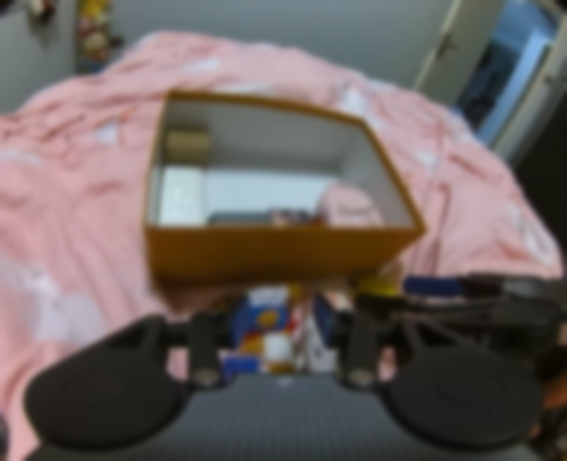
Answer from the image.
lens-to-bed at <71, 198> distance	229mm.
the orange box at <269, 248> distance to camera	224mm.
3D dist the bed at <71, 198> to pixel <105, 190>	47mm.
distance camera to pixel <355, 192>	351mm.
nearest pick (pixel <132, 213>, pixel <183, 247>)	Pixel <183, 247>.
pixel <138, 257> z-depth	228mm.
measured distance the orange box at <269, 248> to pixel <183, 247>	72mm.
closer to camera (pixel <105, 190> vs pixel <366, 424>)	Pixel <366, 424>.
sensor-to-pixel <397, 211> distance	307mm.
